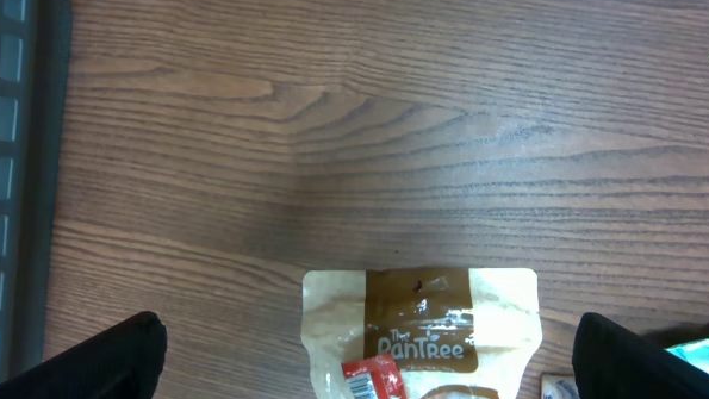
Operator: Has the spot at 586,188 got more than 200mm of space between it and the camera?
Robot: Yes
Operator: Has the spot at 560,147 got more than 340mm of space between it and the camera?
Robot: No
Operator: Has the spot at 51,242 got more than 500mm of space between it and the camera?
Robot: No
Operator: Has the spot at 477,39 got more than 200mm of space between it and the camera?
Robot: Yes
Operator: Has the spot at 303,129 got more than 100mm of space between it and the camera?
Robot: Yes
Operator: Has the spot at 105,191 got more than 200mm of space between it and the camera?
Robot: Yes
